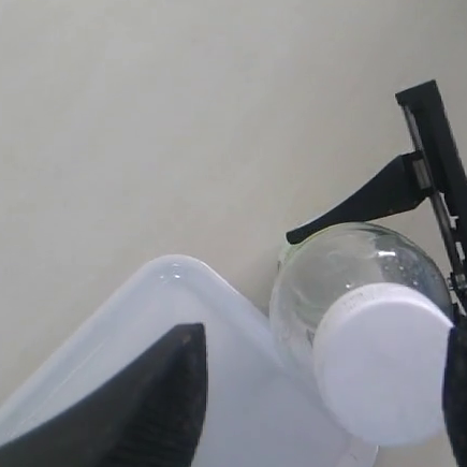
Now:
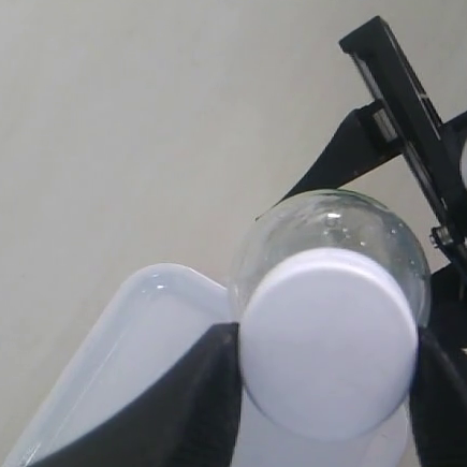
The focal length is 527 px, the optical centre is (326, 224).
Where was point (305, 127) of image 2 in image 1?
[330, 153]
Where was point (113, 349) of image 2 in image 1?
[118, 328]
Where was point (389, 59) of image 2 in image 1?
[438, 118]
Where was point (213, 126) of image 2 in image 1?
[246, 136]
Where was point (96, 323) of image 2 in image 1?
[106, 301]
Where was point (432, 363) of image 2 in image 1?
on the gripper
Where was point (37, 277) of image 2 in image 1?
[57, 248]
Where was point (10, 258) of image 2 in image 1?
[35, 225]
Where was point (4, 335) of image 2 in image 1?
[17, 298]
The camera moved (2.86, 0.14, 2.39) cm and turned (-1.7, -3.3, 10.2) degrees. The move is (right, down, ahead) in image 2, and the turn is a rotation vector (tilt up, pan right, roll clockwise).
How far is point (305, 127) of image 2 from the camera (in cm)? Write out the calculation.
Match in image 1: (330, 153)
Lens distortion: small
Without the rotation = (330, 153) rotated by (1.7, 3.3, -10.2) degrees = (346, 135)
Parallax in x = 346 - 305 = 41 px
Pixels from centre = 346 - 326 = 20 px
Depth = (focal length * move right - pixels from centre * move ahead) / parallax = (527 * 2.86 - 20 * 2.39) / 41 = (1507.22 - 47.8) / 41 = 1459.42 / 41 = 35.6 cm
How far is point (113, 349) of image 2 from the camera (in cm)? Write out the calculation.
Match in image 1: (118, 328)
Lens distortion: small
Without the rotation = (118, 328) rotated by (1.7, 3.3, -10.2) degrees = (173, 342)
Parallax in x = 173 - 113 = 60 px
Pixels from centre = 173 - 326 = -153 px
Depth = (focal length * move right - pixels from centre * move ahead) / parallax = (527 * 2.86 - (-153) * 2.39) / 60 = (1507.22 - (-365.67)) / 60 = 1872.89 / 60 = 31.2 cm
